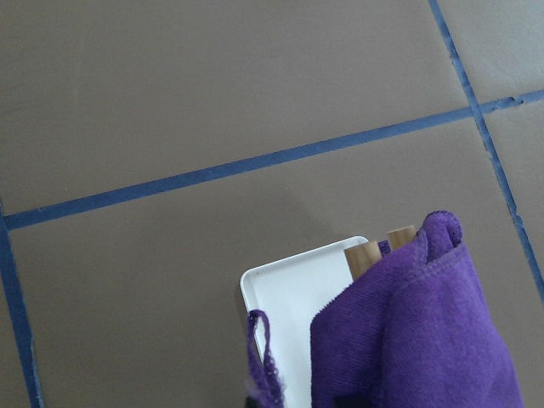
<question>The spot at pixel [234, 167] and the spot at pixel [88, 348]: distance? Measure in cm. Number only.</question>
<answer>15.9</answer>
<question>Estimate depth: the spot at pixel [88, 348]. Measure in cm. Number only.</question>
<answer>25.6</answer>
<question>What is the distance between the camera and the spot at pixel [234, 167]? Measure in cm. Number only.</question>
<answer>30.3</answer>
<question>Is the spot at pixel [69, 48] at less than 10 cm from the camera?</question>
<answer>No</answer>
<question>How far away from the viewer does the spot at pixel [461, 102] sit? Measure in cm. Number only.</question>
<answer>37.1</answer>
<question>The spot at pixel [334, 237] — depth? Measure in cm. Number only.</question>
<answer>31.3</answer>
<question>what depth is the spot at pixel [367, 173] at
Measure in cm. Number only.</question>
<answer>33.1</answer>
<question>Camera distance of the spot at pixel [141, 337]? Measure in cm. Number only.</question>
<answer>26.6</answer>
